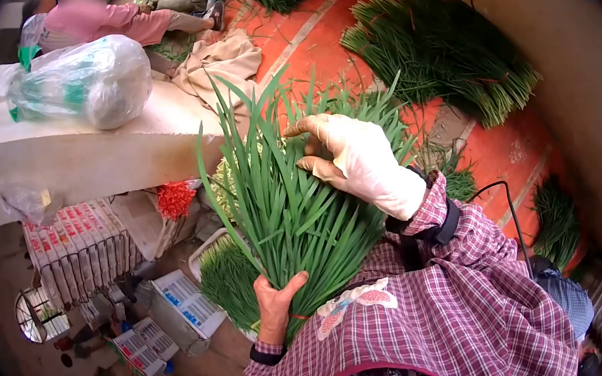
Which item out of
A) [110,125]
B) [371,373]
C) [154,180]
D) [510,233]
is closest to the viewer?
[371,373]

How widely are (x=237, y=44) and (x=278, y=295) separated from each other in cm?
139.8

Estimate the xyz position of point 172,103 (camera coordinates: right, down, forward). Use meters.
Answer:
(-0.649, -0.427, 0.976)

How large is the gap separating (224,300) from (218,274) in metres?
0.162

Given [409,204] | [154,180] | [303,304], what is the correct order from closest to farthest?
1. [409,204]
2. [303,304]
3. [154,180]

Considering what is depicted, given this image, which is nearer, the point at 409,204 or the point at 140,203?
the point at 409,204

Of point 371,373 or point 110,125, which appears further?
point 110,125

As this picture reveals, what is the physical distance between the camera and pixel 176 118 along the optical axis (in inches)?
34.97

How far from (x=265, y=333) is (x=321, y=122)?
0.329m

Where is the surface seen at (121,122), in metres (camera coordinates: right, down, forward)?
(-0.515, -0.189, 0.494)

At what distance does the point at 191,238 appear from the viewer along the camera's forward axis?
64.76 inches

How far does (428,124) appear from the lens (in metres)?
1.042

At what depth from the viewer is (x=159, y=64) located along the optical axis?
139.9 centimetres

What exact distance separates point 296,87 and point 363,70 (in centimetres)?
38.6

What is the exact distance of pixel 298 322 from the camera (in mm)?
372

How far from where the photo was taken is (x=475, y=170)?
997mm

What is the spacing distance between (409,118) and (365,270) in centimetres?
93.8

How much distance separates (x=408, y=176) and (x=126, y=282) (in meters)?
2.203

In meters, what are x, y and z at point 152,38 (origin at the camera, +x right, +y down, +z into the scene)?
(-0.981, -0.989, 1.044)

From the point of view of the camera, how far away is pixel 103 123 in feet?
1.419

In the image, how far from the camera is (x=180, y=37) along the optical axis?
1394 millimetres

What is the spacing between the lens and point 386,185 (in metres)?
0.228
